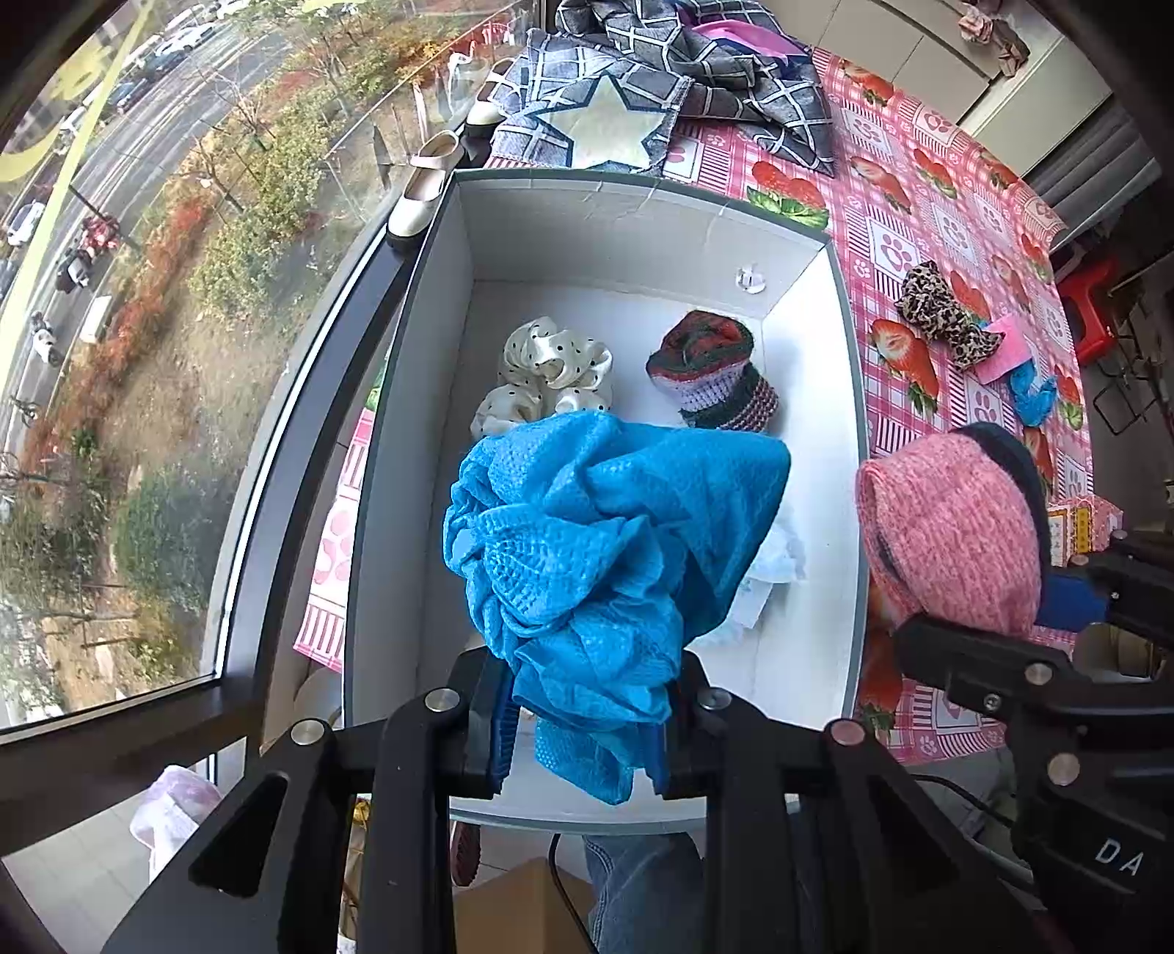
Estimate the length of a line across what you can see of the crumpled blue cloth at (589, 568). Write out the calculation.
Real size ≈ 6.5 cm
Endpoints: (451, 498), (711, 630)
Size in pixels = √((711 - 451)² + (630 - 498)²) = 292 px
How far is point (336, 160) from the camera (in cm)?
85.9
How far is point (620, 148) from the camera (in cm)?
28.6
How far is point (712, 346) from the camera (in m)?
0.202
